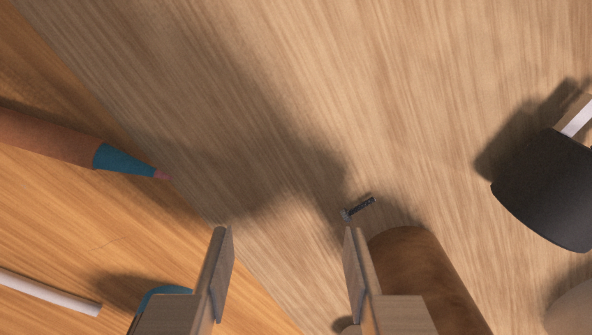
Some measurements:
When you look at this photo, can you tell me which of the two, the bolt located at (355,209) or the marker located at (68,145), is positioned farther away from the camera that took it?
bolt
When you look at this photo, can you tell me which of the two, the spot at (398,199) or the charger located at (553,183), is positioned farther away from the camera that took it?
spot at (398,199)
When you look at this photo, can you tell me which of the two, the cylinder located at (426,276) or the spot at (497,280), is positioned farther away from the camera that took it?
spot at (497,280)
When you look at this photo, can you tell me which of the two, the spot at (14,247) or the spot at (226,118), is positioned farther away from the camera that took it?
spot at (14,247)
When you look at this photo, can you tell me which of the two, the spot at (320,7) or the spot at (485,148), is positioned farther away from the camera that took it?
spot at (485,148)
